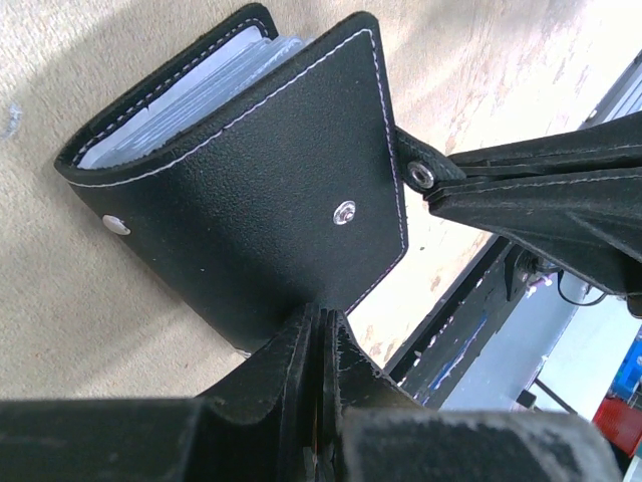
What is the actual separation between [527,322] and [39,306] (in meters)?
0.56

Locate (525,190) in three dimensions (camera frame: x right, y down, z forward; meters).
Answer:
(0.055, -0.014, 0.115)

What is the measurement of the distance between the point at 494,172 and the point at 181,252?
0.286 ft

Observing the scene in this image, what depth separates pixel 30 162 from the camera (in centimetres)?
9.8

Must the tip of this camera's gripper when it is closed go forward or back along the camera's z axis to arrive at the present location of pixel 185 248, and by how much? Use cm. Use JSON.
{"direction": "back", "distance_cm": 4.2}

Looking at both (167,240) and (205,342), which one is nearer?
(167,240)

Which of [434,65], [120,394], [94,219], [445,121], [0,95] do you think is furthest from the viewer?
[445,121]

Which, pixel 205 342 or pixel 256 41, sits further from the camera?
pixel 205 342

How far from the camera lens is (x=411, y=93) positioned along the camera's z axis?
0.621ft

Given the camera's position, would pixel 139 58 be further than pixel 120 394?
No

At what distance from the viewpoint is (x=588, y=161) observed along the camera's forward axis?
10.9 centimetres

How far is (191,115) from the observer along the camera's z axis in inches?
4.22

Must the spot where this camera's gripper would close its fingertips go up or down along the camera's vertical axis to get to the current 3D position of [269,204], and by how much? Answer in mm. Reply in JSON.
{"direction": "up", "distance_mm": 34}

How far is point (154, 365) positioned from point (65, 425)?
123 millimetres

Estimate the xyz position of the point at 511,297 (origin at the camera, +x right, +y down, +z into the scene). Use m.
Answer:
(0.191, 0.057, 0.425)

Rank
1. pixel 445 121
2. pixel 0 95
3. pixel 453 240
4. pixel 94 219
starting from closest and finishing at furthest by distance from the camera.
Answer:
pixel 0 95 → pixel 94 219 → pixel 445 121 → pixel 453 240

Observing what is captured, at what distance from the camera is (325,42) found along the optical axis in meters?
0.10

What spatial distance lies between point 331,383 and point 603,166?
0.09 meters

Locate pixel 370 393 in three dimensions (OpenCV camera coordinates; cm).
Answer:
(0.9, 2.7, 7.6)

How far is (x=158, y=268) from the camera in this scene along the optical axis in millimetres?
113

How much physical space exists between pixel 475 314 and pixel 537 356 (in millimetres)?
451

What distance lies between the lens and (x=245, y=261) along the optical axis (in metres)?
0.12

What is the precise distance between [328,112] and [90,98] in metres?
0.06

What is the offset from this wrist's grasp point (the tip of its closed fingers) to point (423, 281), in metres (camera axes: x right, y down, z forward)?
(0.068, 0.002, 0.133)

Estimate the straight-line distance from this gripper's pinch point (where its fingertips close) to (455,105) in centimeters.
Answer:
13.9

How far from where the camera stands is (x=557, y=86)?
31.9cm

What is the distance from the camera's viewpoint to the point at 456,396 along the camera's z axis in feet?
1.45
